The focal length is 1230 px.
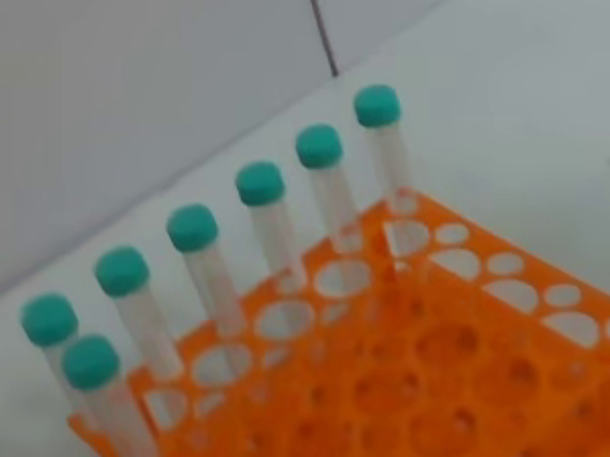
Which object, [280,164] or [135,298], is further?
[280,164]

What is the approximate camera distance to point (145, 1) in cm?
63.4

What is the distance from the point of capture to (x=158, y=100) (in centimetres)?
65.9

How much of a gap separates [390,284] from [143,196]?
221 mm

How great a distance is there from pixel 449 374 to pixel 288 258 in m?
0.10

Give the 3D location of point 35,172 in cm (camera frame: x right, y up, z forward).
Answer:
(-13.2, 2.7, 62.6)

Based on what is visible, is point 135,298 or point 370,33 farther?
point 370,33

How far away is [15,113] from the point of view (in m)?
0.61

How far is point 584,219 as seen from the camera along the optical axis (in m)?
0.57

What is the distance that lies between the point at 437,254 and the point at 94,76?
0.21 m

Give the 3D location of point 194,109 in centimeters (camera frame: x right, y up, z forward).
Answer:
(-5.9, 6.4, 67.5)

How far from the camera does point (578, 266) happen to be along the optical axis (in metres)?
0.54

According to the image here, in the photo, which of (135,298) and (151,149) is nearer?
(135,298)

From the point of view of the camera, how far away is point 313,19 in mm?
714

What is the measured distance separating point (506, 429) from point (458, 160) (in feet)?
0.79

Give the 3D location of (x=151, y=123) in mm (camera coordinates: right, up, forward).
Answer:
(-80, 55, 661)

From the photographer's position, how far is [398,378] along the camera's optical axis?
1.452ft

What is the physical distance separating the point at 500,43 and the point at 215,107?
174mm

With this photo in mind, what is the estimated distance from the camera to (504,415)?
0.42m

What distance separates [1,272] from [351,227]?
0.683ft

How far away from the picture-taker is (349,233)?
0.51m
